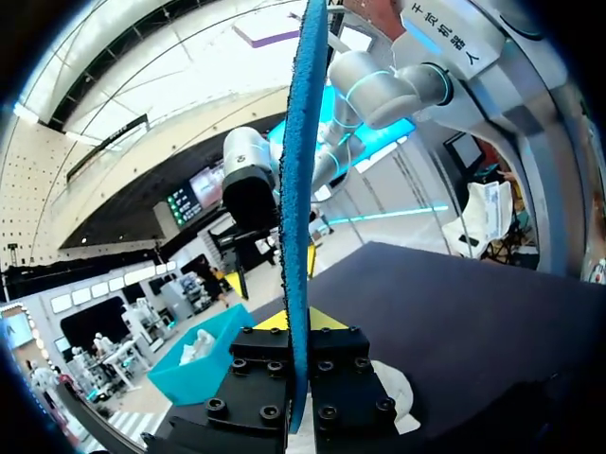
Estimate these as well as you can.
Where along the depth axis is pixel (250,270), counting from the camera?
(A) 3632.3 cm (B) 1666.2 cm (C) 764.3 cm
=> (C)
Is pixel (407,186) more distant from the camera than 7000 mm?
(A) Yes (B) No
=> (B)
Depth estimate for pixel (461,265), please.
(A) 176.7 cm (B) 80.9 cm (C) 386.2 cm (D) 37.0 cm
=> (D)
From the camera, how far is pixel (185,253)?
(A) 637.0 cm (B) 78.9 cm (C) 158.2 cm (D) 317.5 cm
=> (A)
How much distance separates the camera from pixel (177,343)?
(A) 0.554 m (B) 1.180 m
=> (A)
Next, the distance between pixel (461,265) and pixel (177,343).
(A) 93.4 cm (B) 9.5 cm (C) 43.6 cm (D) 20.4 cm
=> (A)
